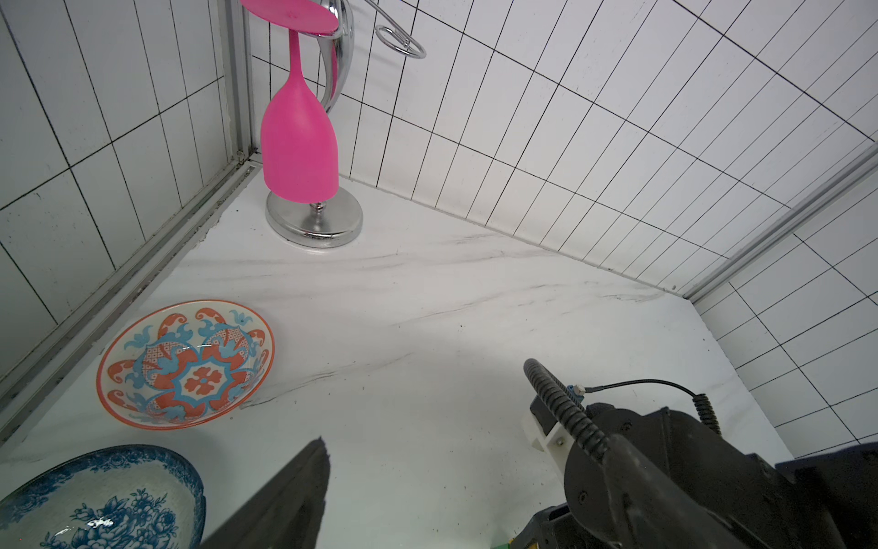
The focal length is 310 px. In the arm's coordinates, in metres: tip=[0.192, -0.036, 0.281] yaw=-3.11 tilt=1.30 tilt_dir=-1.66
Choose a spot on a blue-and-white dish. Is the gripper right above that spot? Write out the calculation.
Blue-and-white dish: at (123, 496)
Spot straight below the gripper: below the picture
Offset right in the picture ≈ -0.162 m
Offset up in the picture ≈ 0.026 m
Picture right, in the arm's axes = (cos(yaw), sin(yaw)) = (cos(-3.11), sin(-3.11)) = (-1.000, -0.032)
Picture up, in the arm's axes = (-sin(yaw), cos(yaw)) = (0.032, -1.000)
Move = offset right × picture right + offset up × picture up = -0.162 × (-1.000, -0.032) + 0.026 × (0.032, -1.000) = (0.163, -0.021) m
Target = tip + move = (0.192, -0.036) + (0.163, -0.021) = (0.355, -0.057) m
Length of the move = √(0.163² + (-0.021)²) = 0.164 m
Lined up (within 0.02 m)? 0.164 ≥ 0.02, so no
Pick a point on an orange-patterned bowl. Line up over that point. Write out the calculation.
Orange-patterned bowl: at (187, 363)
Spot straight below the gripper: below the picture
Offset right in the picture ≈ -0.178 m
Offset up in the picture ≈ 0.132 m
Picture right, in the arm's axes = (cos(yaw), sin(yaw)) = (cos(-3.11), sin(-3.11)) = (-1.000, -0.032)
Picture up, in the arm's axes = (-sin(yaw), cos(yaw)) = (0.032, -1.000)
Move = offset right × picture right + offset up × picture up = -0.178 × (-1.000, -0.032) + 0.132 × (0.032, -1.000) = (0.182, -0.126) m
Target = tip + move = (0.192, -0.036) + (0.182, -0.126) = (0.374, -0.162) m
Length of the move = √(0.182² + (-0.126)²) = 0.221 m
Lined up to begin with (within 0.02 m)? 0.221 ≥ 0.02, so no
